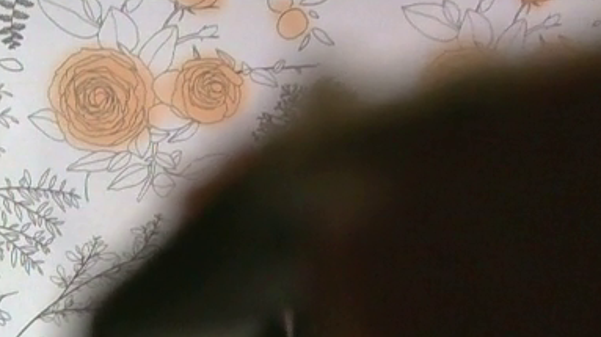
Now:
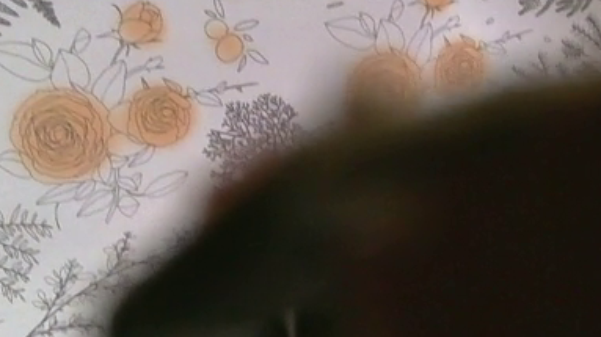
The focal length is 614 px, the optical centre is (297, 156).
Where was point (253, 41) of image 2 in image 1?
[319, 19]
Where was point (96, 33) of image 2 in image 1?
out of view
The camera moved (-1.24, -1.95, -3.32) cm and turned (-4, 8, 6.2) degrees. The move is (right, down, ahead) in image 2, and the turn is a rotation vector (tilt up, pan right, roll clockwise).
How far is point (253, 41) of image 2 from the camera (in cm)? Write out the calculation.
In image 1: (319, 19)
Lens distortion: small
With the camera's turn undone = (319, 19) rotated by (4, -8, -6.2) degrees = (215, -25)
Parallax in y = -25 - 41 = -66 px
Pixels from centre = -25 - 156 = -181 px
Depth = (focal length × move down - pixels from centre × move ahead) / parallax = (614 × (-1.95) - (-181) × (-3.32)) / (-66) = (-1197.3 - 600.92) / (-66) = -1798.22 / (-66) = 27.2 cm
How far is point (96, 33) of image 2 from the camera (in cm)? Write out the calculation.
In image 1: out of view, so can't triangulate
Depth ≈ 25.4 cm
